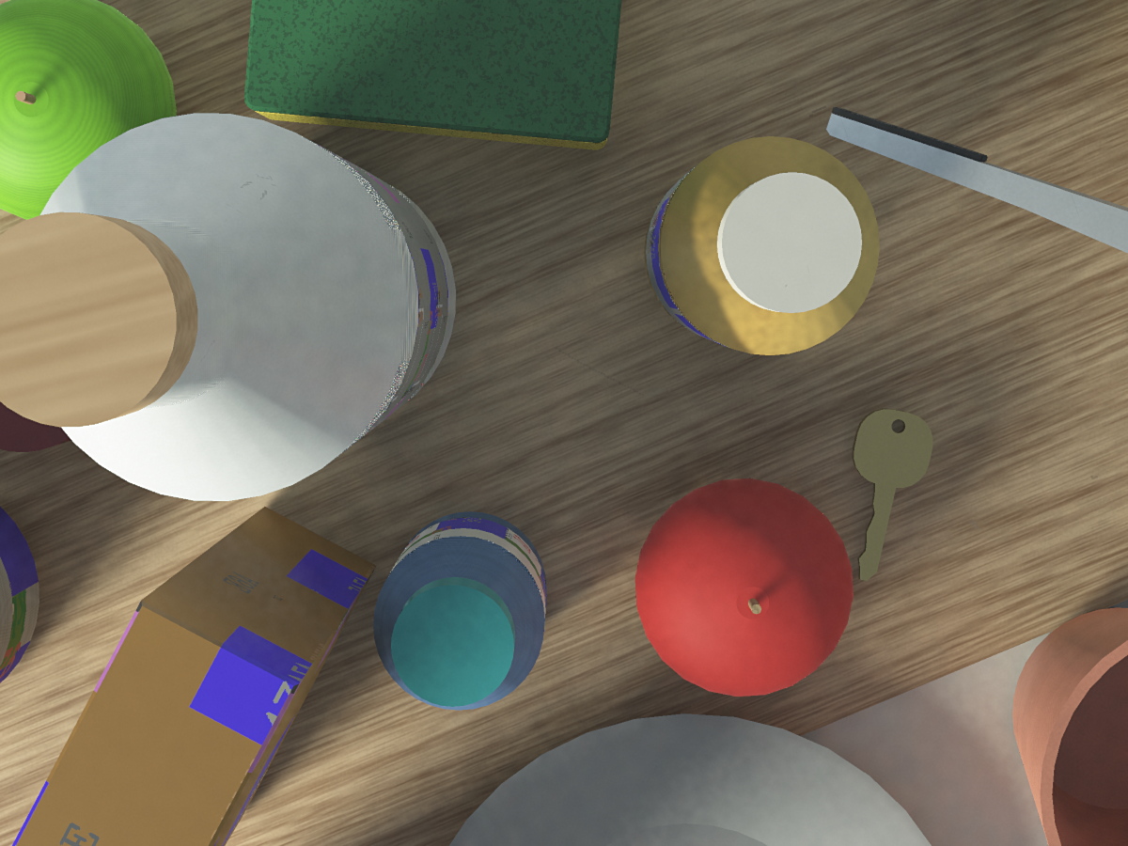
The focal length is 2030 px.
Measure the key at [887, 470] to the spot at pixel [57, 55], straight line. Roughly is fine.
255 mm

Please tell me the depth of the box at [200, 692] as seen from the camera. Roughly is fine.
415 mm

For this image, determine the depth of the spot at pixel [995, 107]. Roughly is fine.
579 mm

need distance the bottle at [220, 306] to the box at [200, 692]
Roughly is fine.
122 mm

